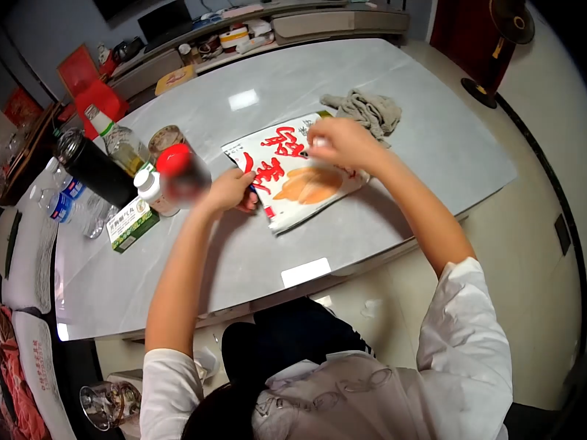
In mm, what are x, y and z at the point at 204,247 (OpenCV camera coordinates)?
(-120, 36, 287)

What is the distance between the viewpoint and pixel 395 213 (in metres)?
0.369

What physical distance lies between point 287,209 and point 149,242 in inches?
11.37

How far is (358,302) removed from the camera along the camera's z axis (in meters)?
0.750

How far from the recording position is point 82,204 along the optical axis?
0.357 m

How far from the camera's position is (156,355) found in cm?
20.7

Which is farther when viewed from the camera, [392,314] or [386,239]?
[392,314]

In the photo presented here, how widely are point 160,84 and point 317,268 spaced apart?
4.932ft

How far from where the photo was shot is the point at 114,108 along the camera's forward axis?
3.591 feet

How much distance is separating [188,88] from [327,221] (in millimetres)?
627

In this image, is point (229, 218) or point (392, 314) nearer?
point (229, 218)

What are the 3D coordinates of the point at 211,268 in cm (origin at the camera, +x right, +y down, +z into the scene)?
(-14.1, 8.3, 36.1)

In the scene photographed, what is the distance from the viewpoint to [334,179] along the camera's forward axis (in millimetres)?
391

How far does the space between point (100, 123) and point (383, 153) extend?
47.6 cm

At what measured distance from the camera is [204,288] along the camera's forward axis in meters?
0.348

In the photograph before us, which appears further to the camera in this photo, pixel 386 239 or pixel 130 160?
pixel 130 160

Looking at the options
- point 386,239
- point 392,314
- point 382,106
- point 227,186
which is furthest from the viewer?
point 392,314

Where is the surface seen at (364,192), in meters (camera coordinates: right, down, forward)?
(0.126, -0.049, 0.386)

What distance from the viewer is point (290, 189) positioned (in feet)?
1.240

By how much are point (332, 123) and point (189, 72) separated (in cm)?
130.7

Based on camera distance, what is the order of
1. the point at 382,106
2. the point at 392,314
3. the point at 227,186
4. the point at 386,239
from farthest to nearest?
the point at 392,314
the point at 382,106
the point at 386,239
the point at 227,186

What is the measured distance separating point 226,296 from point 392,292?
61.8 centimetres

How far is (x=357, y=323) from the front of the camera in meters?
0.729
